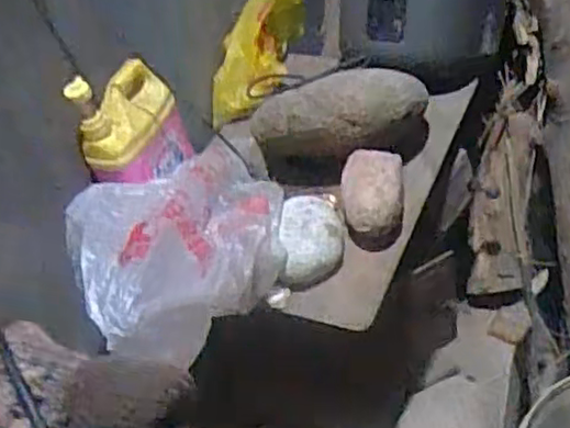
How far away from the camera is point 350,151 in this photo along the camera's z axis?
1015 mm

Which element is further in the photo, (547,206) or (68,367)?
(547,206)

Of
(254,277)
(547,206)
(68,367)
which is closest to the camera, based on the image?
(68,367)

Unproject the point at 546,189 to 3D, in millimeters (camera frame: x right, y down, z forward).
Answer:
(503, -47, 1356)

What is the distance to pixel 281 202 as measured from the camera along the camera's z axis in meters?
0.961

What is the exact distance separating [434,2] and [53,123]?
654 millimetres

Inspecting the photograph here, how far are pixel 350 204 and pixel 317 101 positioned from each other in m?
0.154

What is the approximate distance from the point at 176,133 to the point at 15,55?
0.226 metres

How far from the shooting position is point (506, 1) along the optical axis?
48.77 inches

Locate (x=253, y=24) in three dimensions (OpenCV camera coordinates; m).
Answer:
(-0.056, -0.344, 1.326)

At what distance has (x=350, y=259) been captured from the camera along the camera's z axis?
978 millimetres

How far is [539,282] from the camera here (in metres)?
1.381

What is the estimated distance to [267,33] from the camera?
1.349 meters

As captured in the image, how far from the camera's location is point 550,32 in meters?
1.262

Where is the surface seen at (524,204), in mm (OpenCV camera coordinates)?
(464, -18, 1371)

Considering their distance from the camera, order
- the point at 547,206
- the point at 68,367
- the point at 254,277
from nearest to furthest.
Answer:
the point at 68,367 < the point at 254,277 < the point at 547,206

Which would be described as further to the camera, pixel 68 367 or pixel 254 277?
pixel 254 277

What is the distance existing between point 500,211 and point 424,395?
1.228 feet

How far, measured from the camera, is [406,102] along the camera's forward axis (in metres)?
0.993

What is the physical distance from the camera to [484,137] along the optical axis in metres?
1.311

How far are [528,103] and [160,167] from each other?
68.4 cm

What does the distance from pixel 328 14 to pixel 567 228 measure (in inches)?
24.26
